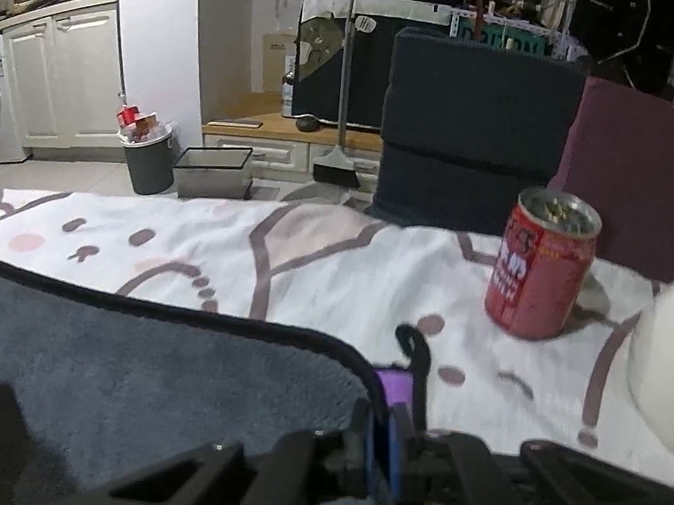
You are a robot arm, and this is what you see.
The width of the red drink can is 6.0 cm.
